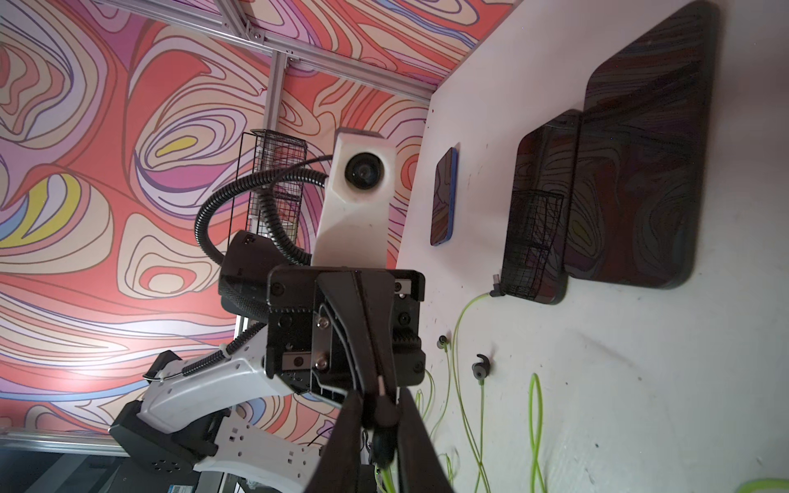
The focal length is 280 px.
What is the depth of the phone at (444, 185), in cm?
47.2
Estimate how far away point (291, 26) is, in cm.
60.9
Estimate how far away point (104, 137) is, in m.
0.629
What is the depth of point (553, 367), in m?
0.213
